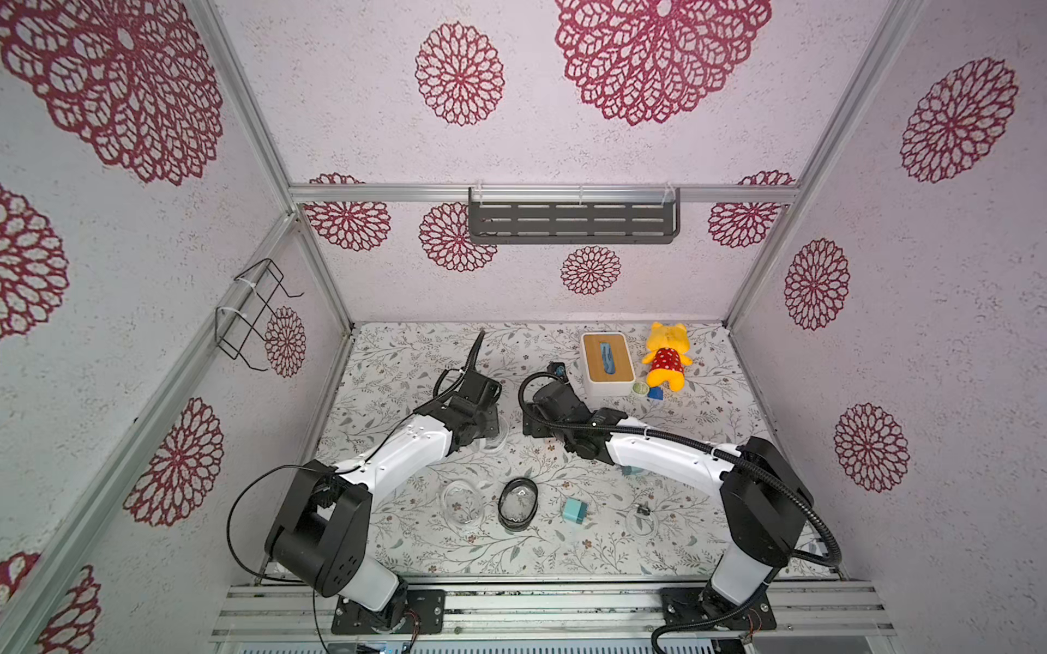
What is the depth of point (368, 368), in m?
1.134
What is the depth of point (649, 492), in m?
0.903
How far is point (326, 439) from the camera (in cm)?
98.9
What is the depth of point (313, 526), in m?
0.466
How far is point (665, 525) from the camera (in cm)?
86.2
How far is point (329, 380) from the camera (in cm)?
116.8
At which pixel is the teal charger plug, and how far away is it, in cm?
(575, 509), 86.1 cm
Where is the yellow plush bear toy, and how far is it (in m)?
(667, 359), 1.063 m
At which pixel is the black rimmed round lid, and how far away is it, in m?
(518, 500), 0.893 m
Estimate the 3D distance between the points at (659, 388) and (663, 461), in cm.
56.5
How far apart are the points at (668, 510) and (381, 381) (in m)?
0.785
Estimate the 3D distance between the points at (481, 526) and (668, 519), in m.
0.399
